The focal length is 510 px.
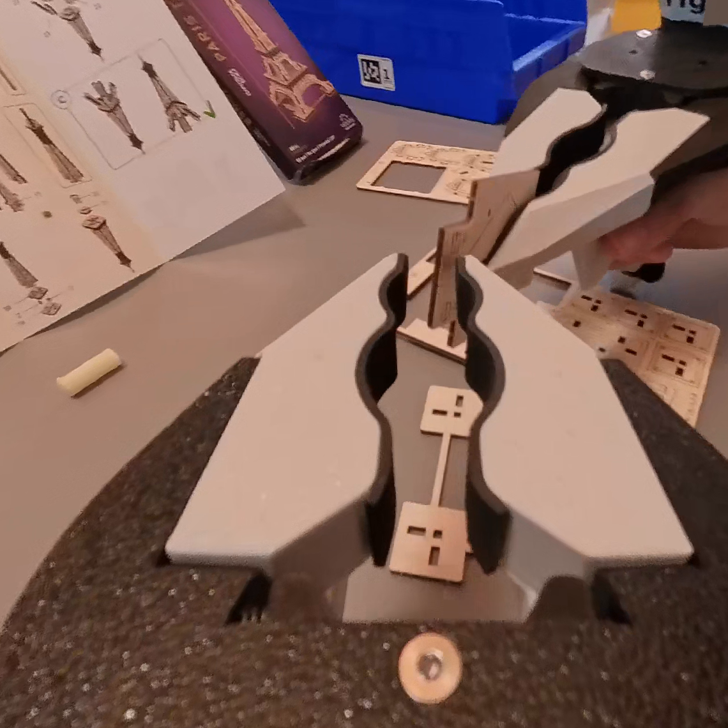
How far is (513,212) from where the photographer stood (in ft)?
0.524

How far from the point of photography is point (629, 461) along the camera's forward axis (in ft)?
0.241

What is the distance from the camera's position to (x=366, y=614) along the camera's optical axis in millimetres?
180

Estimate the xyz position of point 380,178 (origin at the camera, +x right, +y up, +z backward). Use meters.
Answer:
(0.017, 0.149, -0.393)

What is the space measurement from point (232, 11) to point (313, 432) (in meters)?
0.413

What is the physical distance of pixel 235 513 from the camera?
0.244ft

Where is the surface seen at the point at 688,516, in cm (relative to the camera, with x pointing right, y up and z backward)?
(4.4, -2.0, -6.5)

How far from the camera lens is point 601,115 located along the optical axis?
0.587 ft

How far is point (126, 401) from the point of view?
258 mm

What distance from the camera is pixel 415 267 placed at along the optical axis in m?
0.302

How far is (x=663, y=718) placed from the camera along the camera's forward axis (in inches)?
1.83

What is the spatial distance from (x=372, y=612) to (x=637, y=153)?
0.179 metres

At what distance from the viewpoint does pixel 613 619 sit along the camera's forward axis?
0.061 metres

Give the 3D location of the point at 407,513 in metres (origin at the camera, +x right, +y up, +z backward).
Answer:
(0.019, -0.054, -0.199)
